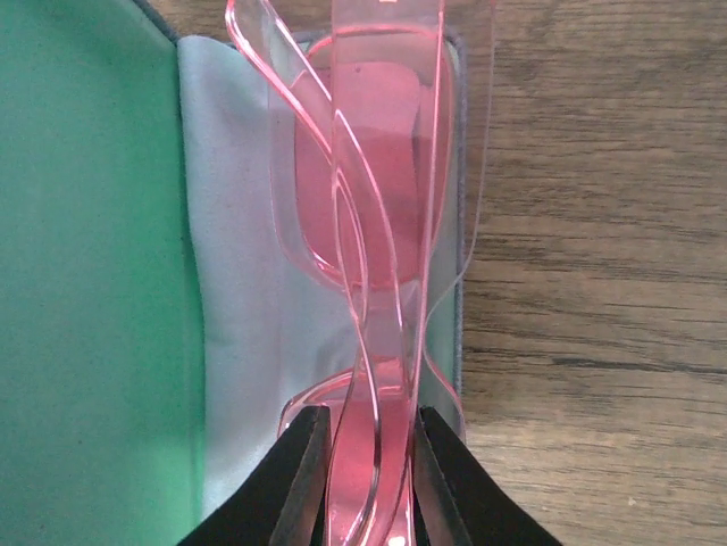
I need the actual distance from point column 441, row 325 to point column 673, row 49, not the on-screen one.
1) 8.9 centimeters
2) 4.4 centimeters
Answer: 1)
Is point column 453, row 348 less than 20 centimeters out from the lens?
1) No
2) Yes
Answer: 2)
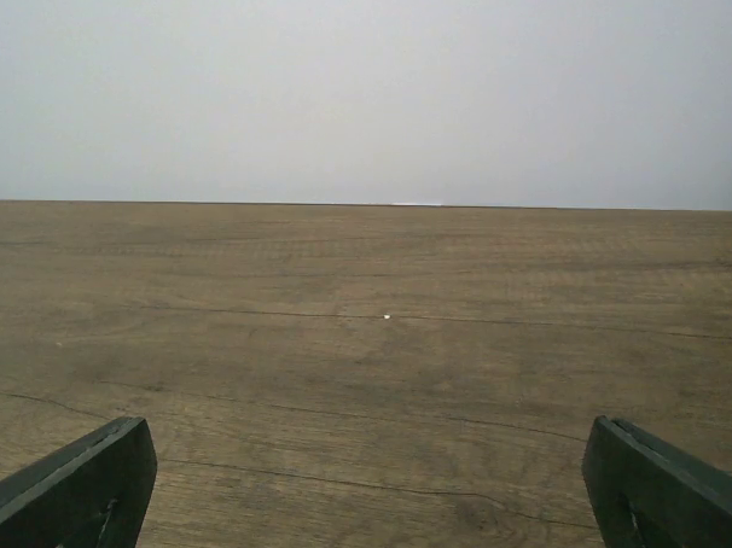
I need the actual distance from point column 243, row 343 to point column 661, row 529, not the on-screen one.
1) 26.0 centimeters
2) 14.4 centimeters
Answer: 1)
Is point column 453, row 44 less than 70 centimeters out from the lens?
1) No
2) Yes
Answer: 2)
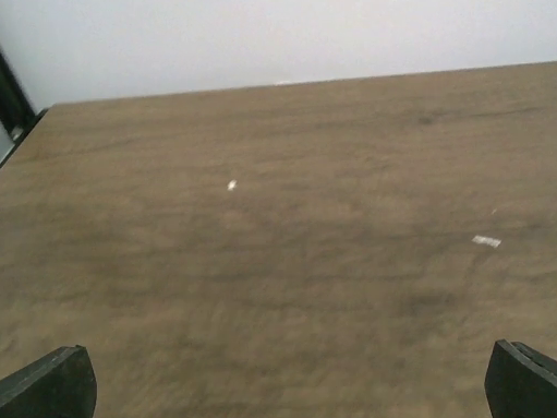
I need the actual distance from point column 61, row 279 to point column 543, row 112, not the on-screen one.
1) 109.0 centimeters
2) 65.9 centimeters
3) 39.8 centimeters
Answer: 3)
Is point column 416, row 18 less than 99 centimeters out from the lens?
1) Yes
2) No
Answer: 1)
